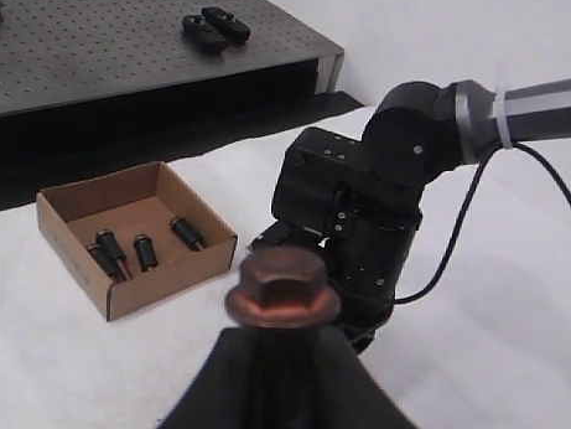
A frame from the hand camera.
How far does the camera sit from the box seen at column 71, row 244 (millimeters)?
Approx. 598 mm.
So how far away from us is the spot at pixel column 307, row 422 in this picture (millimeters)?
Approx. 108 mm.
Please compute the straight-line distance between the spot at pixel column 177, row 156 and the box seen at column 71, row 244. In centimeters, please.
Approx. 26.0 cm.
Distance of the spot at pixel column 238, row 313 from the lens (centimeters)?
Approx. 10.4 cm.
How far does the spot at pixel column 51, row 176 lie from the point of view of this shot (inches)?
Approx. 29.1 in.
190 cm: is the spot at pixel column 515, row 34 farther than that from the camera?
Nope.
